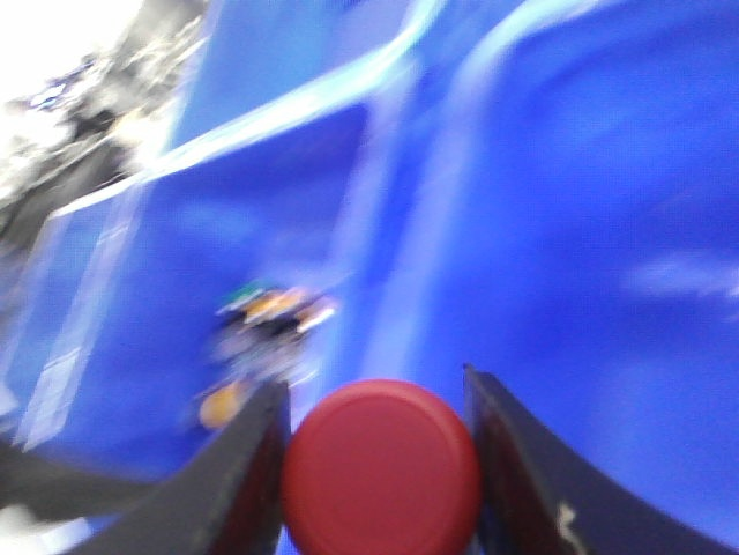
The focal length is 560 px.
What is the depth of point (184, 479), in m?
0.079
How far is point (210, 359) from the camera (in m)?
0.646
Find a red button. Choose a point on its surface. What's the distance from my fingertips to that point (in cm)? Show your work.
Where the fingertips would meet: pixel (377, 419), depth ≈ 11.7 cm
Red button: pixel (381, 473), depth ≈ 9.5 cm
Ahead = object depth - fingertip depth = 9.5 - 11.7 = -2.2 cm
Right of the fingertips ≈ 0.1 cm
Down from the fingertips ≈ 0.3 cm
Distance = √(ahead² + right² + down²) = √((-2.2)² + 0.1² + 0.3²) = 2.2 cm
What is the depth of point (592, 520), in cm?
6.7
